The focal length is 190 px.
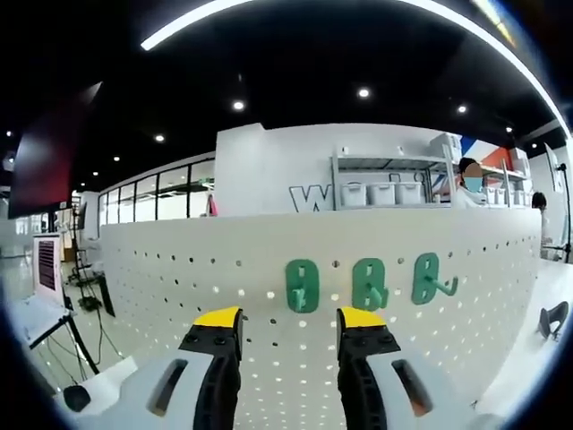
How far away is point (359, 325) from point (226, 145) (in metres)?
2.936

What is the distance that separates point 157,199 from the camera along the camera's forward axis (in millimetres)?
3645

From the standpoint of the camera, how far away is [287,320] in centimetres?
14.1

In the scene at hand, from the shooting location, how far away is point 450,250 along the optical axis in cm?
11.4

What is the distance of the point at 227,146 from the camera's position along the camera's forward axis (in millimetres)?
2573

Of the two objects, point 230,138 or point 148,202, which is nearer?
point 230,138

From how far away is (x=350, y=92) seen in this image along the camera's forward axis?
2.063 metres

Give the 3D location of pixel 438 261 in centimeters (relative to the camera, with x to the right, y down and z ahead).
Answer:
(12.1, 3.2, 11.7)

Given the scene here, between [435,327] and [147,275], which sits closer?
[435,327]

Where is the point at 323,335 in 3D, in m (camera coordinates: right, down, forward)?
(0.028, 0.094, 0.136)

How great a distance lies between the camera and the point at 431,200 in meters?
2.199

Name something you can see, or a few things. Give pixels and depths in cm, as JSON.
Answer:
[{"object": "white pegboard", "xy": [179, 270], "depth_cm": 16.2}]

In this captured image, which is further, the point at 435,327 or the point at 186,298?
the point at 186,298

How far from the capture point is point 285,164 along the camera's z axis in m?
2.604

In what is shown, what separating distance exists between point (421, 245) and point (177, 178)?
436.0 centimetres

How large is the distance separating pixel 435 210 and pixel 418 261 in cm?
4.2

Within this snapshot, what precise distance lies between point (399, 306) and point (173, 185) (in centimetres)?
442.7

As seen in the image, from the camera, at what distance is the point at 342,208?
1.948 m
